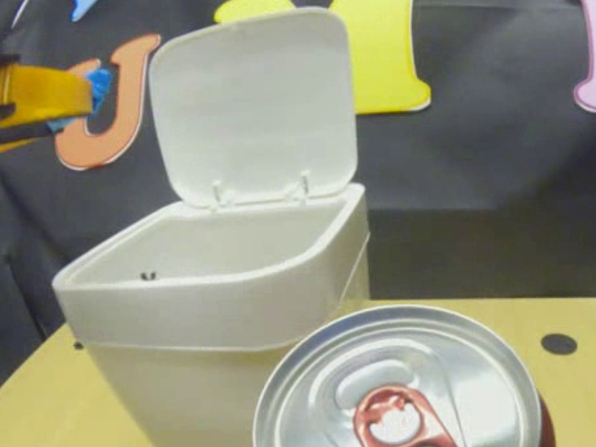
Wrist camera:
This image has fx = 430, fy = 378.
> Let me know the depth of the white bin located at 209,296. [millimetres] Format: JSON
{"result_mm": 209}
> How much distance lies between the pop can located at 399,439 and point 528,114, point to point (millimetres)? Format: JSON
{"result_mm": 574}
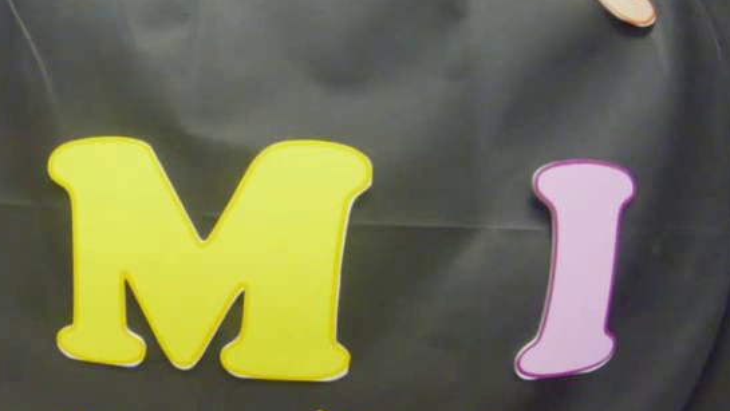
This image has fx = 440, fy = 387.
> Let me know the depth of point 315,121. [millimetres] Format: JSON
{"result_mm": 441}
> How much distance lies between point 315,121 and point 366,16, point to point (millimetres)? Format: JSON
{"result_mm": 166}
